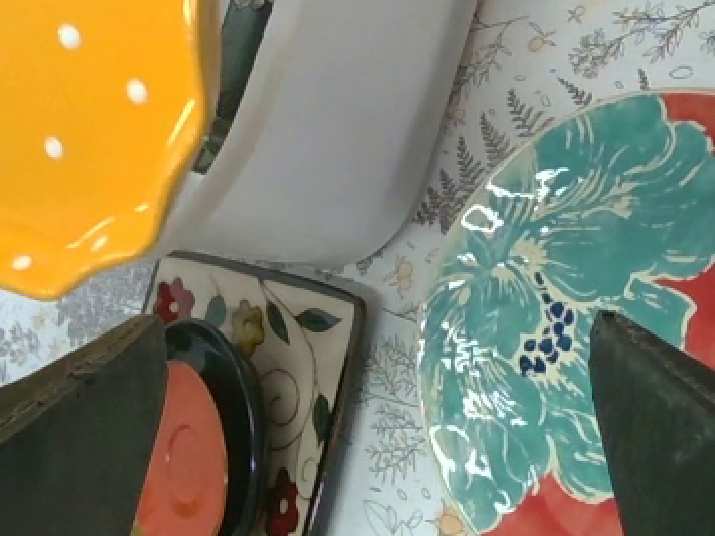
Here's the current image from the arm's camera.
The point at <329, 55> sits 33cm from the camera.
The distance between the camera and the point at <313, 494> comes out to 43cm.
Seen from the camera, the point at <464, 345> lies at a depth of 38cm.
